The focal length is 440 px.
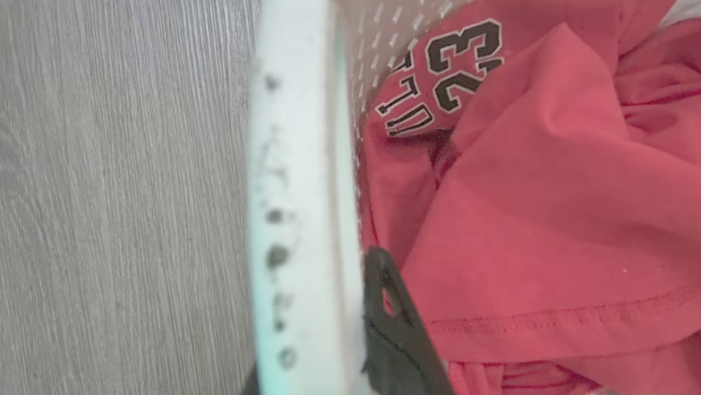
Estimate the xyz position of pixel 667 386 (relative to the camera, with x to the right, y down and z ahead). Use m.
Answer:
(0.111, 0.066, 0.145)

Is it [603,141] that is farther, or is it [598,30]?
[598,30]

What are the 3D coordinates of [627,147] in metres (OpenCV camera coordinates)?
(0.077, -0.014, 0.118)

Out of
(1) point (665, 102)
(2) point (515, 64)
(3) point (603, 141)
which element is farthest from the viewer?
(1) point (665, 102)

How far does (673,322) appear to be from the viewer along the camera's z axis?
0.432 ft

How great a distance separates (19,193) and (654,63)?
0.438 m

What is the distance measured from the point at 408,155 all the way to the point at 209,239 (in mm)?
249

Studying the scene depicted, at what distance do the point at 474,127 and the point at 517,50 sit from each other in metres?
0.037

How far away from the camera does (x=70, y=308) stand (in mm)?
355

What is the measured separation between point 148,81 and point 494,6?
1.018 feet

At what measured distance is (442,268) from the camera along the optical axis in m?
0.140

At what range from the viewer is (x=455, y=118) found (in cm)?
16.5

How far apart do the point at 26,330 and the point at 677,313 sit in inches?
17.14

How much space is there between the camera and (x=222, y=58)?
0.377m

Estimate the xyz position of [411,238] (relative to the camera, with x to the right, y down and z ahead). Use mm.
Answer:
(22, 15, 156)

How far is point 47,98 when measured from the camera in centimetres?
36.1

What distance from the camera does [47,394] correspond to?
0.352 meters

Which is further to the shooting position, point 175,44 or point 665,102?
point 175,44

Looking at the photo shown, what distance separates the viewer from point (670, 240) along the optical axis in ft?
0.411

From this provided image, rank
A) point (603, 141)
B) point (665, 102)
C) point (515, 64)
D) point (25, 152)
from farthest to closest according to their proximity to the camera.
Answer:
point (25, 152), point (665, 102), point (515, 64), point (603, 141)

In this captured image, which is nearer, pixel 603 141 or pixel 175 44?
pixel 603 141

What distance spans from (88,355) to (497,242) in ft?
1.179

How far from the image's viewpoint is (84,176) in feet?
1.183
